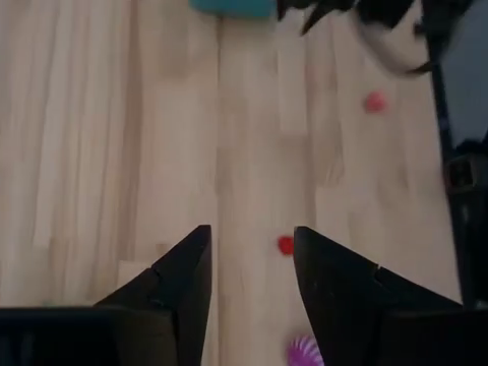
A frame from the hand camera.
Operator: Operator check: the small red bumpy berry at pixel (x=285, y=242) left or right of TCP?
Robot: I'm going with right.
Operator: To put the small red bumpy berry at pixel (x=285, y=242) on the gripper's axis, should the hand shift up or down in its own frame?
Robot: It's down in the gripper's frame.
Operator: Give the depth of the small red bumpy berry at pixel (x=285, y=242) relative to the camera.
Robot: I'd say 45.1 cm.
